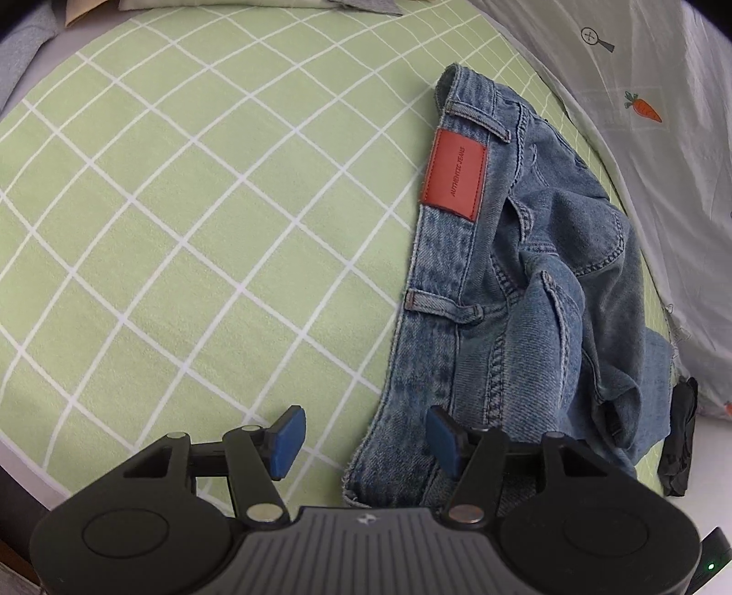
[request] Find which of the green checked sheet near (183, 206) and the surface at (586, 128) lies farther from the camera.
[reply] The surface at (586, 128)
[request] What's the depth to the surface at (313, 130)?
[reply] 174mm
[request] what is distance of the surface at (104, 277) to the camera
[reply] 121mm
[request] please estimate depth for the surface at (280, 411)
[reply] 161mm
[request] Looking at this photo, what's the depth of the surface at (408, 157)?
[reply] 207mm
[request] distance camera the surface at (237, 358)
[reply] 152mm
